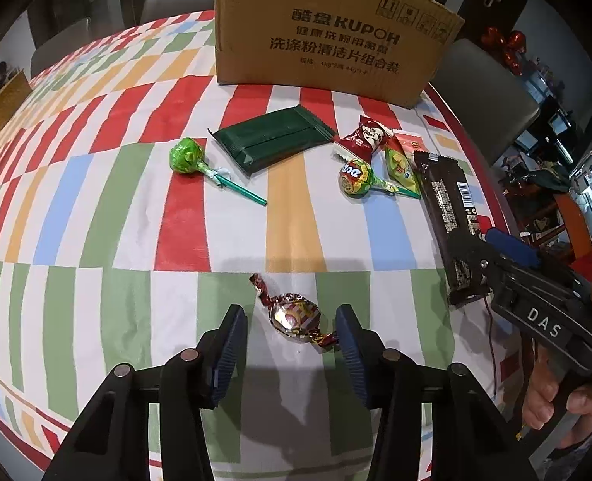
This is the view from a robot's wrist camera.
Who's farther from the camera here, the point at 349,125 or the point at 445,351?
The point at 349,125.

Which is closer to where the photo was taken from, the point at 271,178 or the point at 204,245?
The point at 204,245.

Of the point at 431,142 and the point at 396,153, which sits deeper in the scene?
The point at 431,142.

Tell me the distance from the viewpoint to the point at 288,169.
Approximately 16.6 cm.

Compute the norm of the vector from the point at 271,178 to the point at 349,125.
Approximately 10.1 cm.

